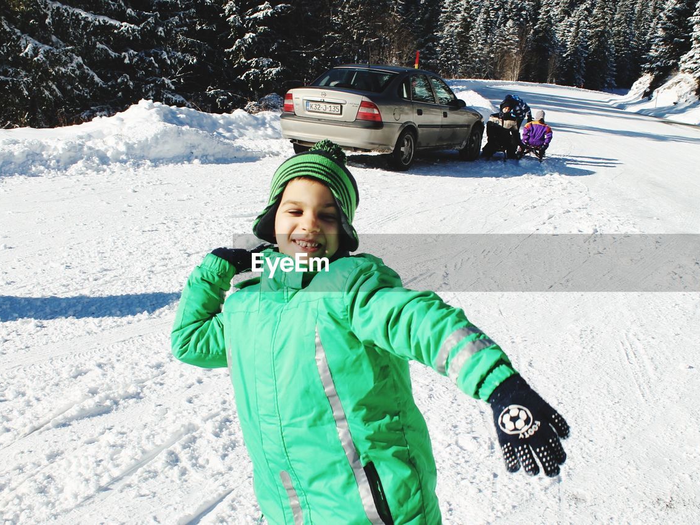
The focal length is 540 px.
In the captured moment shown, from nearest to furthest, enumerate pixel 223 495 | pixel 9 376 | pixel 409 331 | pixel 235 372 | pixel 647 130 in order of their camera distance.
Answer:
pixel 409 331
pixel 235 372
pixel 223 495
pixel 9 376
pixel 647 130

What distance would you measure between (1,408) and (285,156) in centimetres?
742

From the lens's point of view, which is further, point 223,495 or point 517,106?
point 517,106

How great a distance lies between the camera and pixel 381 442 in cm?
132

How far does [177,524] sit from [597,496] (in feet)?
6.06

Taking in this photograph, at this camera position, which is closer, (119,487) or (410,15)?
(119,487)

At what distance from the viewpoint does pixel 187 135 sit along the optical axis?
9130mm

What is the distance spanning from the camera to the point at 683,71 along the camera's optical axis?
39.7 metres

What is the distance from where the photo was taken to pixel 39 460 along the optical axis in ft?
8.38

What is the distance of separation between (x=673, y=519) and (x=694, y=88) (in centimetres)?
4099

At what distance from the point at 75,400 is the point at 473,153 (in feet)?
30.3

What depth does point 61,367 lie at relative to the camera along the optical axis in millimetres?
3290

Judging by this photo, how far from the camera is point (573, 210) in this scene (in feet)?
23.2

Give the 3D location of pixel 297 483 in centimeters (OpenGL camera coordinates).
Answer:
(-13, -57, -140)

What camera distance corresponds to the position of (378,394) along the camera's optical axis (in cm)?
132

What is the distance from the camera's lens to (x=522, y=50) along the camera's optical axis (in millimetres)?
67338

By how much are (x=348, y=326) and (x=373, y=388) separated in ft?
0.54

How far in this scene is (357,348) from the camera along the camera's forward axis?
1293 mm

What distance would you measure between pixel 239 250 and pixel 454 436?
1.68m

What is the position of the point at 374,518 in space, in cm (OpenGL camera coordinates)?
(6, -61, -130)

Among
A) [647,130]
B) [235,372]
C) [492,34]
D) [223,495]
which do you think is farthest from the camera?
[492,34]

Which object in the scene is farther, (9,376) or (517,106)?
(517,106)

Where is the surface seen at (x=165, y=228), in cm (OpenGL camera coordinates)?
(-195, 36, -575)
